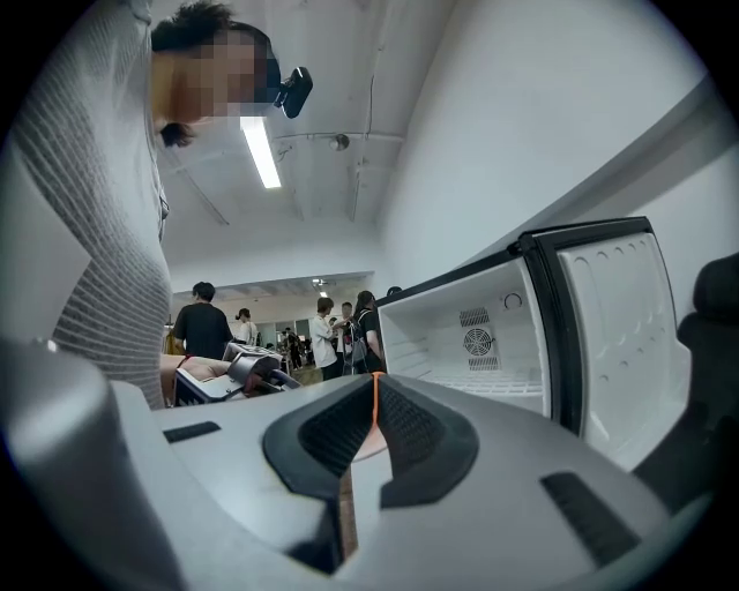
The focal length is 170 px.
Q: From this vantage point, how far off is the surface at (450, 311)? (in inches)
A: Around 21.2 inches
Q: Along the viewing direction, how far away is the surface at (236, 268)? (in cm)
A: Around 240.4 centimetres
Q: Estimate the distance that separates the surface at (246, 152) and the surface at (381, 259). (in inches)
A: Around 99.6 inches
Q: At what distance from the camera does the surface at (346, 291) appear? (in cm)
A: Around 452.9 centimetres
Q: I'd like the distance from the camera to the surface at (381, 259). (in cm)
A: Around 307.0 centimetres
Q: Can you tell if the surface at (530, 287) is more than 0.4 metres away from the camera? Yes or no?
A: No
